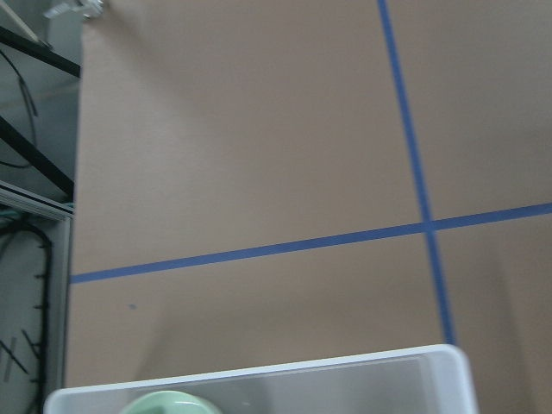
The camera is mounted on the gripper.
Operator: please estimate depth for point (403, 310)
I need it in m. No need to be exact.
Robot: Seen from the camera, point (403, 310) lies at a depth of 0.38 m.
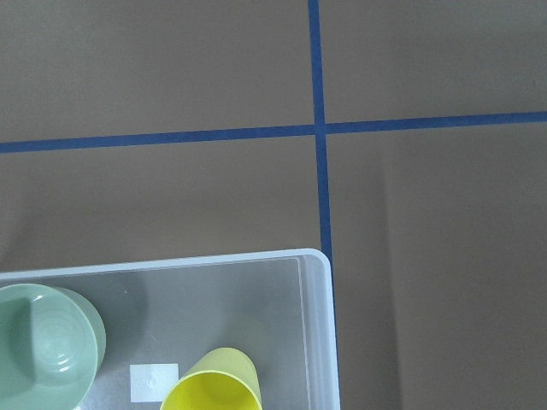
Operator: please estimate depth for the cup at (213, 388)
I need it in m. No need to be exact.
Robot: Seen from the camera, the cup at (213, 388) lies at a depth of 0.35 m.
